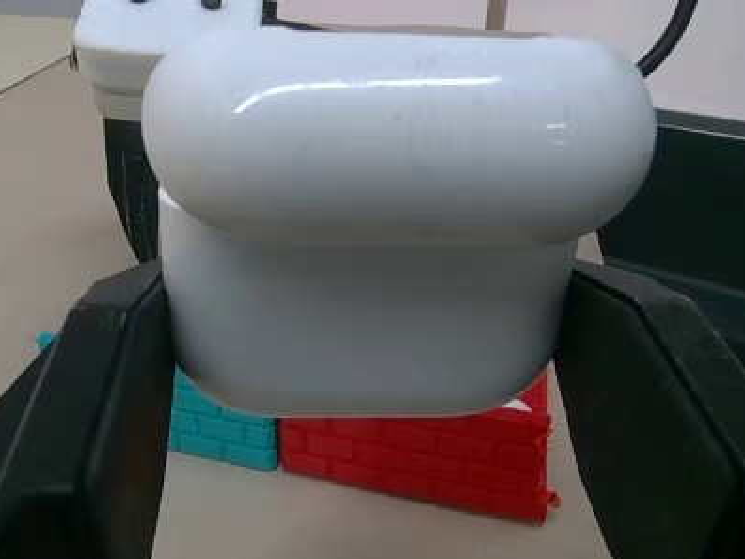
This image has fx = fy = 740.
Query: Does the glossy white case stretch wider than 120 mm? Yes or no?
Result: no
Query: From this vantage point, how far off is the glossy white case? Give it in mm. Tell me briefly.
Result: Somewhere near 70 mm.
